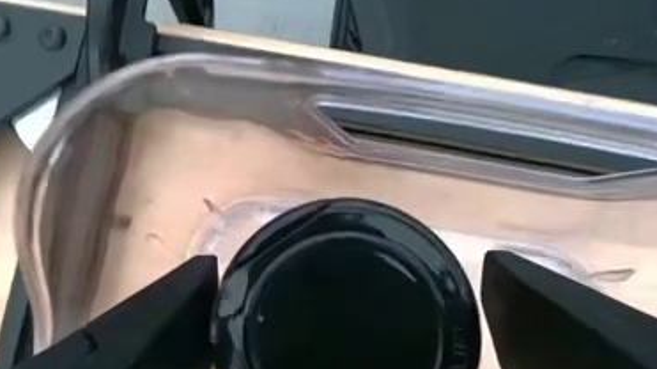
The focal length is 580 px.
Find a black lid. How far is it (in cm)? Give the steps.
Pixel: (346, 334)
Edges: (211, 337), (480, 337)
Size in pixels = 480 - 211 = 269 px
Real size: about 4.3 cm
Depth = focal length * real size / size in pixels = 580 * 4.3 / 269 = 9.3 cm
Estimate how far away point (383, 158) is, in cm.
20.0
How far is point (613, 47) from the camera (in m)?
0.58
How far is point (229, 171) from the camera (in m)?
0.20
